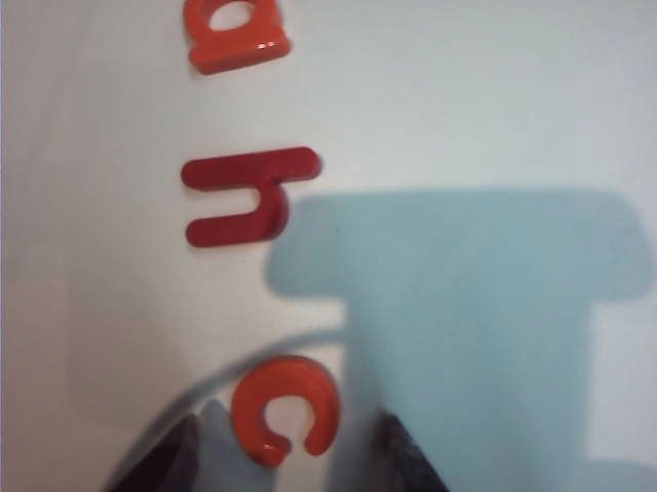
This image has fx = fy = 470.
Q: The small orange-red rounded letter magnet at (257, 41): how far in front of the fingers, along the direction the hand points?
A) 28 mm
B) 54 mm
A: B
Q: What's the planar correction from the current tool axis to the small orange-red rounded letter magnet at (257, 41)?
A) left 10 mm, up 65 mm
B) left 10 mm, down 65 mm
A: A
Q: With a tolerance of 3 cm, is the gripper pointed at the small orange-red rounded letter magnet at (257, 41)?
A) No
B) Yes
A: A
